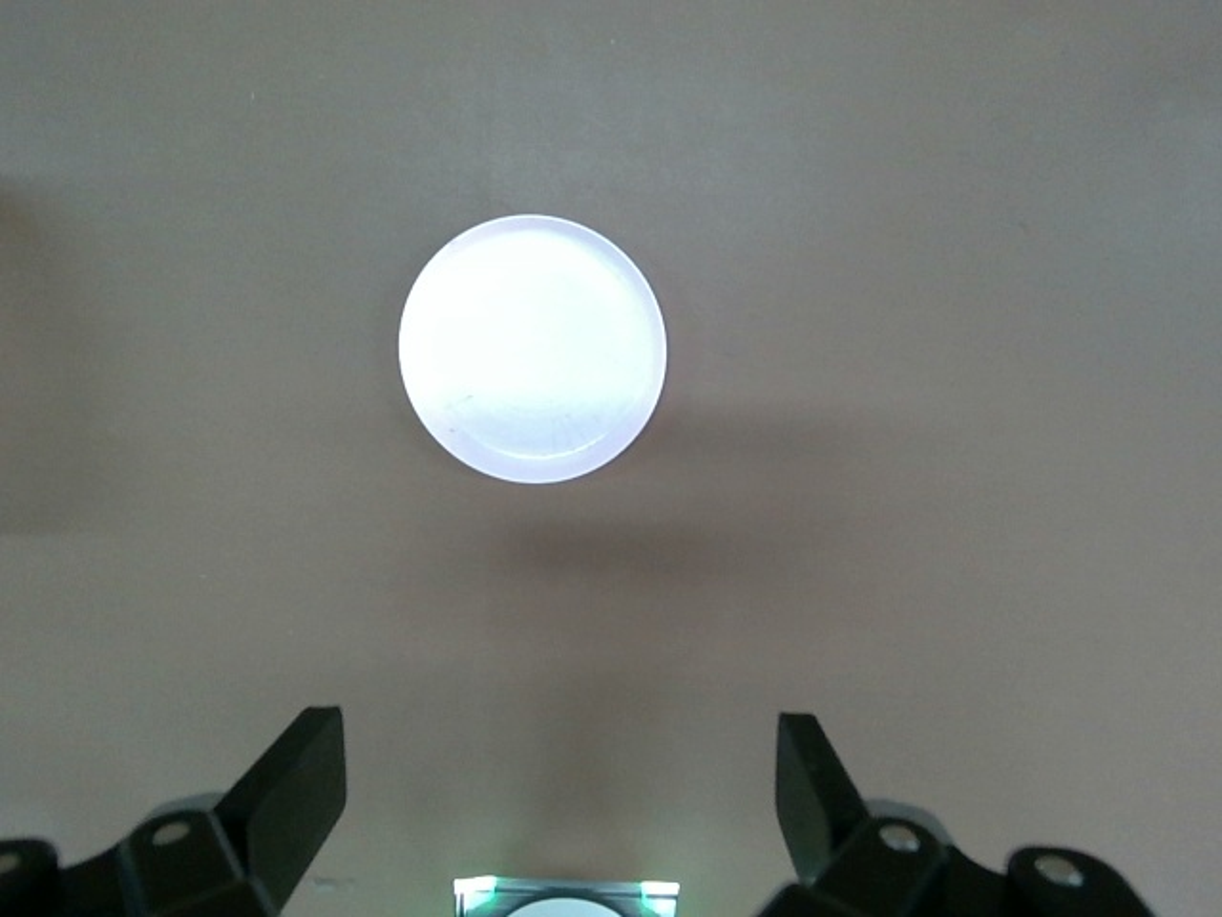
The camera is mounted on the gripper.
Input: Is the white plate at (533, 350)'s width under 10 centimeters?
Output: No.
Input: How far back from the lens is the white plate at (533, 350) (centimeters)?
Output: 52.3 centimeters.
